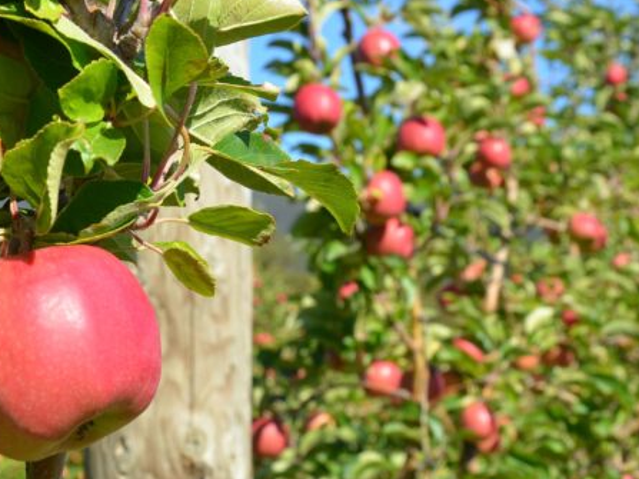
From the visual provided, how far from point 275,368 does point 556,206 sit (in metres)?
1.05

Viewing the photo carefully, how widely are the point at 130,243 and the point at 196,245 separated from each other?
700 mm

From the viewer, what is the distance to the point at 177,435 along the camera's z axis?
1.30 m

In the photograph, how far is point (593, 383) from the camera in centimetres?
236

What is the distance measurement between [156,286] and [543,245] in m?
2.05

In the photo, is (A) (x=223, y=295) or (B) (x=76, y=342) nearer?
(B) (x=76, y=342)

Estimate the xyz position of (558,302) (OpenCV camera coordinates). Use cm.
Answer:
(62, 17, 279)

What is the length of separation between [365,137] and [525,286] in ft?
2.57

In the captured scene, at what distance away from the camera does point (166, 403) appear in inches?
51.0

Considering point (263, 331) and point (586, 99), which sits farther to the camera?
point (263, 331)

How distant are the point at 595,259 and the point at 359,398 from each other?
140cm

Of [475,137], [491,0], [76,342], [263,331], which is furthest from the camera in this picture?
[263,331]

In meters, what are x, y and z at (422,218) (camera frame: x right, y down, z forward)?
(0.24, -0.05, 2.43)

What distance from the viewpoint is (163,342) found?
1324mm

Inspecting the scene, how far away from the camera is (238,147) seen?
2.07 ft

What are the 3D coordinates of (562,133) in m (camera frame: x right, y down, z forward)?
(0.86, -0.37, 3.81)

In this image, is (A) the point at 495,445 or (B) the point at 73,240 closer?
(B) the point at 73,240

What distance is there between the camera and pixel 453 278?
2.76 m

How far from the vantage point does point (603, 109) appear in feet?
13.0

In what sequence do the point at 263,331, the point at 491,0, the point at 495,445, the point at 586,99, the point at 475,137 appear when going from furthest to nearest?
1. the point at 263,331
2. the point at 586,99
3. the point at 491,0
4. the point at 475,137
5. the point at 495,445

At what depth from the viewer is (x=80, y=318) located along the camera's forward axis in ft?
1.74

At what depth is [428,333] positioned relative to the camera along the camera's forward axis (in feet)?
7.93
